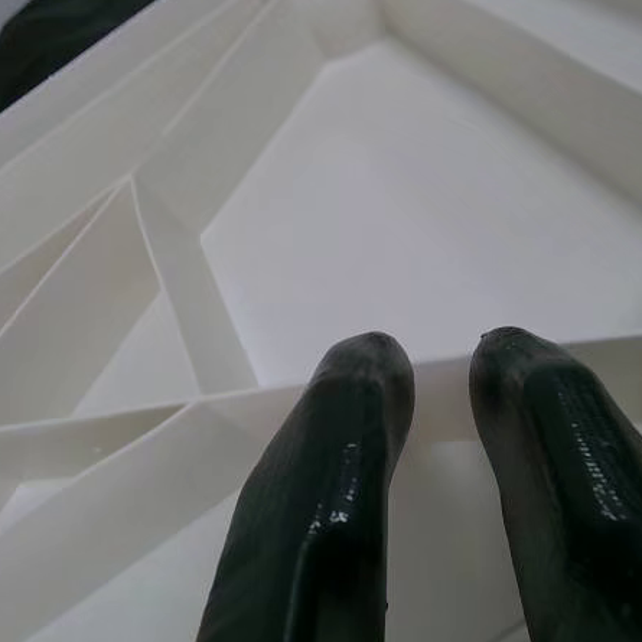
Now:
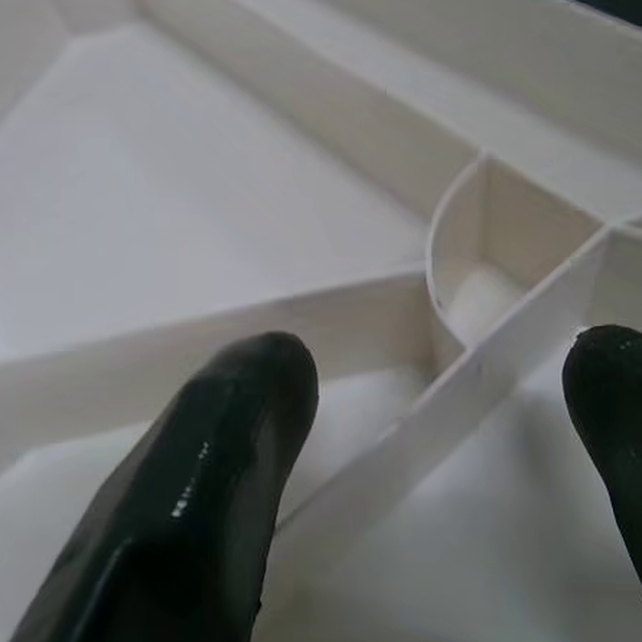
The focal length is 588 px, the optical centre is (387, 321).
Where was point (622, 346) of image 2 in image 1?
on the gripper
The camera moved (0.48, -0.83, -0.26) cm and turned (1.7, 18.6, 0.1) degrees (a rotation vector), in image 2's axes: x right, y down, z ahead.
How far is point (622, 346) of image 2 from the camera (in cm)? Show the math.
Match in image 1: it moves with the camera, so can't triangulate
Depth ≈ 8.6 cm
